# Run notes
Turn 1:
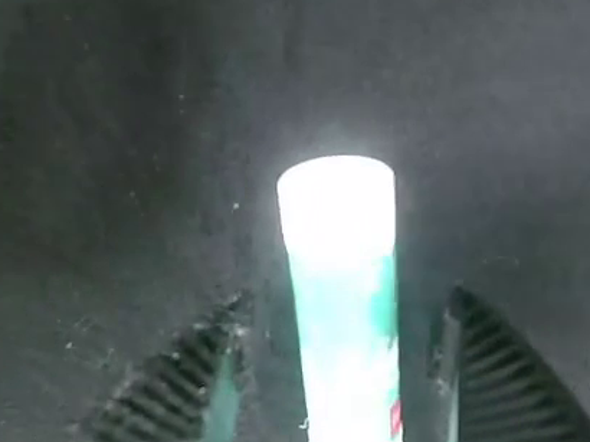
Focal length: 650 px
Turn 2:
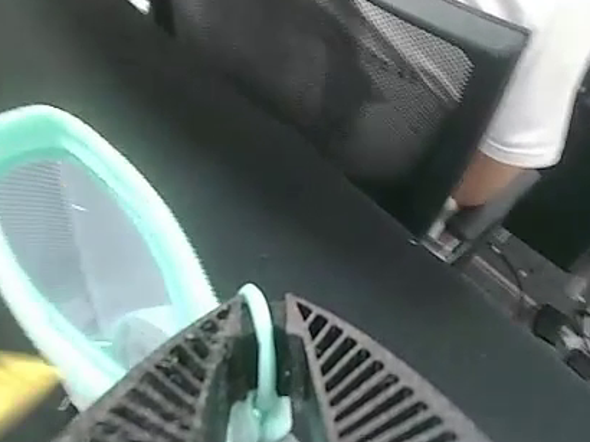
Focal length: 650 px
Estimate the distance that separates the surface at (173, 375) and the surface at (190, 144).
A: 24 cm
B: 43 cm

B

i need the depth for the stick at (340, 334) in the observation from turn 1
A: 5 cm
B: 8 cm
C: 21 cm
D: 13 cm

D

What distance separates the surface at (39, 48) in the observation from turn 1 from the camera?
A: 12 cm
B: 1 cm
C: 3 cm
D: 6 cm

A

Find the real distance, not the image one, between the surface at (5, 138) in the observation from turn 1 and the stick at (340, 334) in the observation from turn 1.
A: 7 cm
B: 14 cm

A

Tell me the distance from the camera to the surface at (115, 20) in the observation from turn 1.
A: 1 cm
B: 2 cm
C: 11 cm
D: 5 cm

C

